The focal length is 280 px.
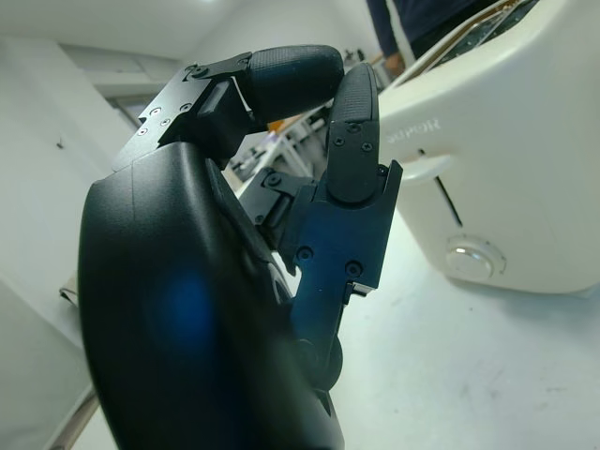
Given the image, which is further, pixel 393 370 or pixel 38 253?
pixel 38 253

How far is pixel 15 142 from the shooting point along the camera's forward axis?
132.9 cm

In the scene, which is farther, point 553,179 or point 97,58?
point 97,58

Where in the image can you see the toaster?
(506, 158)

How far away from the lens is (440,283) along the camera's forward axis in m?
0.256

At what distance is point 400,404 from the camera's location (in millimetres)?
197

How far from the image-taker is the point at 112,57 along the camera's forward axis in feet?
7.773

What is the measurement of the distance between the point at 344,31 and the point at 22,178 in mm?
3107

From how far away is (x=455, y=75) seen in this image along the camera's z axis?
0.152 meters

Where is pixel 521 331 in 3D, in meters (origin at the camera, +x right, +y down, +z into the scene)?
(0.155, 0.077, 0.186)

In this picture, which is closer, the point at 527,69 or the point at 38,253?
the point at 527,69

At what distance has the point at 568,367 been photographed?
155 mm

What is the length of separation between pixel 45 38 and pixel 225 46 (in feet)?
5.761

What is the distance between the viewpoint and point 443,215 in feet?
0.647

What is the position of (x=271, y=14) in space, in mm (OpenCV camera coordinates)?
(-230, -2179, 2979)

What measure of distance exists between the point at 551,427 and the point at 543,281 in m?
0.083

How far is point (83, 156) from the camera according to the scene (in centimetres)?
162.1

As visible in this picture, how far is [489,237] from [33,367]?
1.365 m
